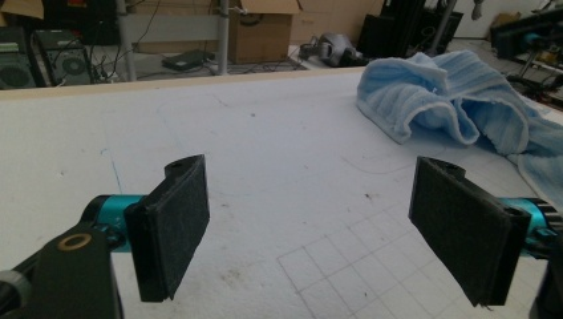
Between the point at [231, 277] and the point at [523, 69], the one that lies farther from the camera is the point at [523, 69].
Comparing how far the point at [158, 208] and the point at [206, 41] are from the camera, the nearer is the point at [158, 208].
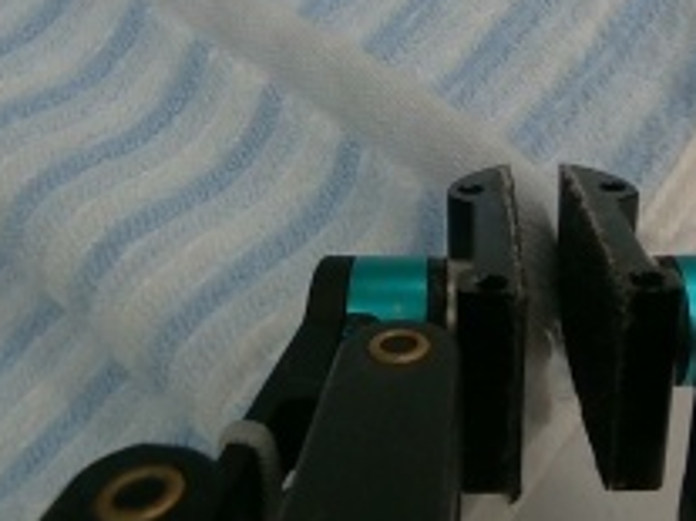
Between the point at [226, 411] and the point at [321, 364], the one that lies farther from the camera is the point at [226, 411].
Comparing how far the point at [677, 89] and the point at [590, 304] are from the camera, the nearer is the point at [590, 304].
